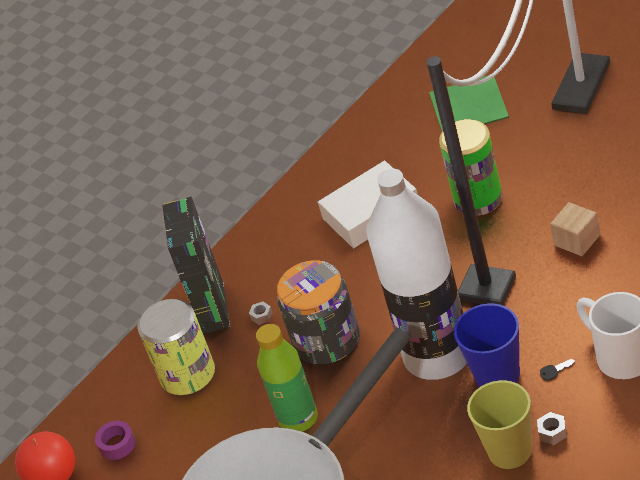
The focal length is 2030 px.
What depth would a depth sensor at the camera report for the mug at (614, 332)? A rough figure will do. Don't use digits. Two hundred forty-nine centimetres.
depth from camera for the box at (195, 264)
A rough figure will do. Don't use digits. Two hundred fifty-seven centimetres.
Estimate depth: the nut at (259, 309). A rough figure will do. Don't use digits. Two hundred sixty-six centimetres.
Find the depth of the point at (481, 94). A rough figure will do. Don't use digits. Two hundred eighty-six centimetres.
